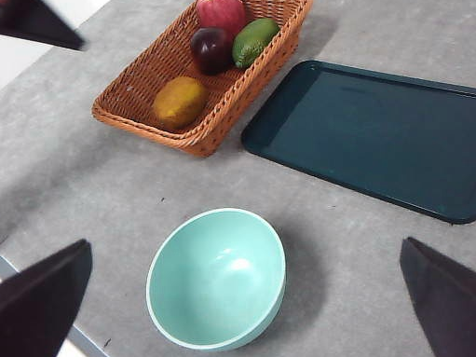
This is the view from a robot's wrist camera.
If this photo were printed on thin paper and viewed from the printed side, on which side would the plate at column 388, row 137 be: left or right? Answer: right
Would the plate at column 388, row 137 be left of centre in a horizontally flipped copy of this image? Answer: yes
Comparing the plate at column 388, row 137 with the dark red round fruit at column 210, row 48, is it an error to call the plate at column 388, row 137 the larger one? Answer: no
